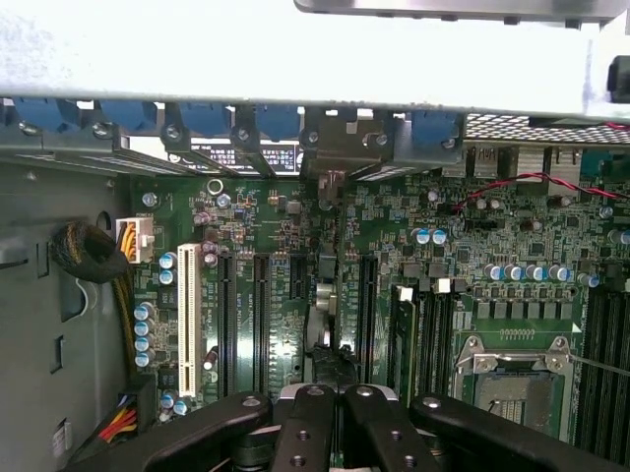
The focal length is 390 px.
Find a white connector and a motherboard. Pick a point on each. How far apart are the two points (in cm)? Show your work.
White connector: pixel (189, 253), depth ~ 21.1 cm
Motherboard: pixel (454, 294), depth ~ 22.0 cm
Difference across the image ~ 14.9 cm
Depth difference = 22.0 - 21.1 = 0.9 cm
Distance = sqrt(difference across the image**2 + depth difference**2) = sqrt(14.9**2 + 0.9**2) = 14.9 cm
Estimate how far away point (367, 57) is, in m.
0.072
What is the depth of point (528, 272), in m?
0.231
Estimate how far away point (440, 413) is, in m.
0.094
